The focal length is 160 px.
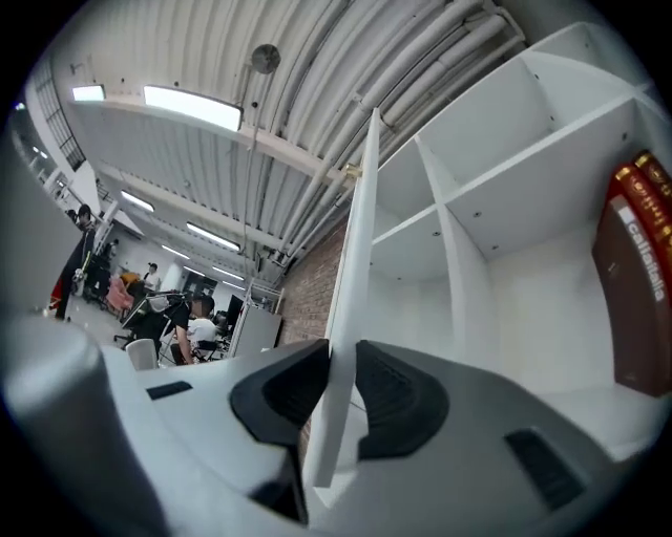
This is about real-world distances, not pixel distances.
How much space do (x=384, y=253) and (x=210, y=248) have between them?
4821 millimetres

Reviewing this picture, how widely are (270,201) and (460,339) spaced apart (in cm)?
255.2

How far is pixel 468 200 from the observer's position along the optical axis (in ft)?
0.658

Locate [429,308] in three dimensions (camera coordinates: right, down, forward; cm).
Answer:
(24.7, 12.9, 39.7)

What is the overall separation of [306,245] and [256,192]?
107.6 centimetres

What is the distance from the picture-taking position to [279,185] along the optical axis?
1.871 meters

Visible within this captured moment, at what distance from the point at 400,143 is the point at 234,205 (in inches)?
103.34

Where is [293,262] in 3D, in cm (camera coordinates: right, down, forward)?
(-104.5, 0.3, 343.3)

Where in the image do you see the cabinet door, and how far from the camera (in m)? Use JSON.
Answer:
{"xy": [352, 316], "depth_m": 0.111}

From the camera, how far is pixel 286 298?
8.890 feet

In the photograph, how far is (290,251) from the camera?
8.247 feet

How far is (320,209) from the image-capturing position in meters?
1.577

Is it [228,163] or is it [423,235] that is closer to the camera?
[423,235]

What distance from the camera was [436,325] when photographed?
36.0 centimetres

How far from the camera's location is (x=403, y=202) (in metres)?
0.580

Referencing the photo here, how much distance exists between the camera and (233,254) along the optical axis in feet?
12.249

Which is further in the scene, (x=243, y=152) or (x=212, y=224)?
(x=212, y=224)

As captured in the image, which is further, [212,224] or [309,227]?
[212,224]
